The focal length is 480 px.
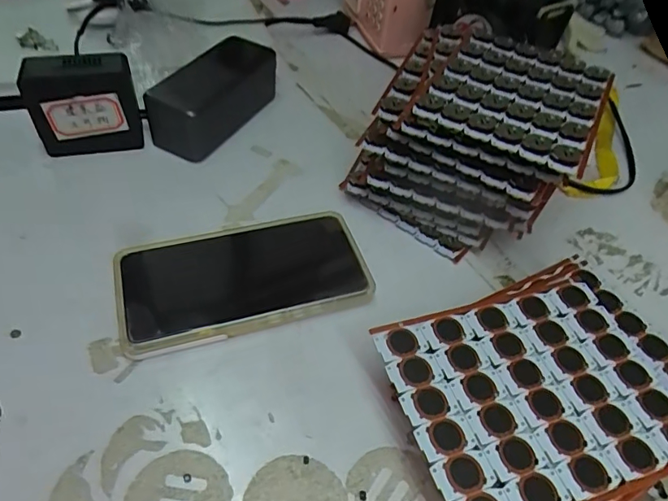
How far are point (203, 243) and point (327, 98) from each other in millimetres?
234

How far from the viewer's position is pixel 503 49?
0.395m

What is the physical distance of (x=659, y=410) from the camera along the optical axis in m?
0.270

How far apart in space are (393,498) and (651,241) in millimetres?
314

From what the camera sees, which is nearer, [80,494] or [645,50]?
[80,494]

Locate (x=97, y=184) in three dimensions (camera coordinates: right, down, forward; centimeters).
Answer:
(-21.0, -5.9, 42.4)

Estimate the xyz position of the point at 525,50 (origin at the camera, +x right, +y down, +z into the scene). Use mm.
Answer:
(156, -163, 398)

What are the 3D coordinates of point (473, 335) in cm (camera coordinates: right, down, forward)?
(8.2, 5.0, 28.8)

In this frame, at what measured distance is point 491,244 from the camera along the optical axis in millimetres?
381

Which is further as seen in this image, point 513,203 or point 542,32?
point 542,32

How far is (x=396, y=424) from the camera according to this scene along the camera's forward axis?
28.7cm

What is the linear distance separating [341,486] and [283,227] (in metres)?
0.180

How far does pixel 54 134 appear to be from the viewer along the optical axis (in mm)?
383

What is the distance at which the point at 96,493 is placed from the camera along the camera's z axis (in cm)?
24.6

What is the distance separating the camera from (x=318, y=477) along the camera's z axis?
26.4cm

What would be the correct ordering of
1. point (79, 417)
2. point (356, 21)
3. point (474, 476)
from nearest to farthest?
1. point (474, 476)
2. point (79, 417)
3. point (356, 21)

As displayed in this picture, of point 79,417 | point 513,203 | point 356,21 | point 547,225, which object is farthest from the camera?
point 356,21

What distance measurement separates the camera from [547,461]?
245 millimetres

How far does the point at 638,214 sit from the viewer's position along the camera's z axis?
1.429 feet

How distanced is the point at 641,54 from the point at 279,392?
0.661 metres

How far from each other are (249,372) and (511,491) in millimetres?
154

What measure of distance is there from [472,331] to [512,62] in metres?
0.225
